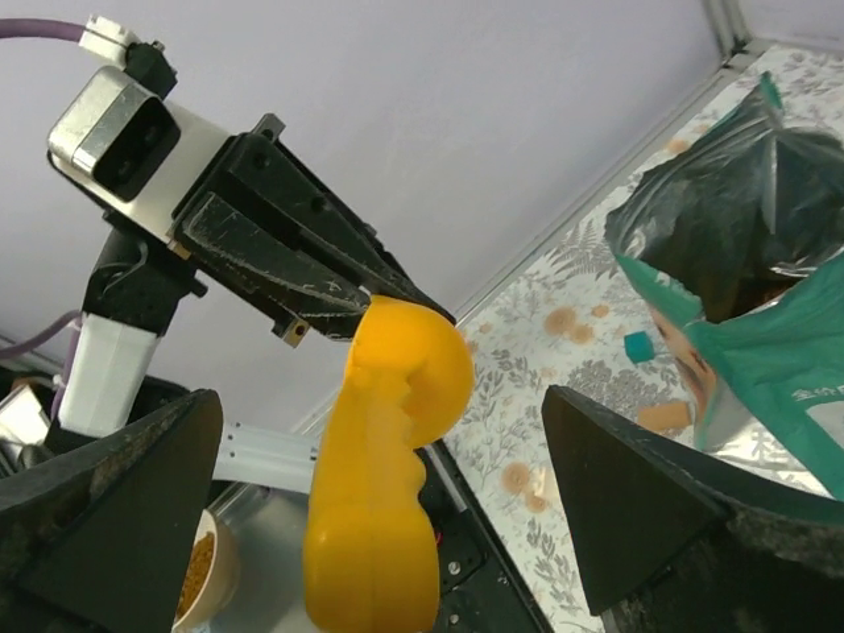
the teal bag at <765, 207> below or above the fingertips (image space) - above
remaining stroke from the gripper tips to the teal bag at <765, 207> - 18.7cm
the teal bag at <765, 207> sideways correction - 22.8cm right
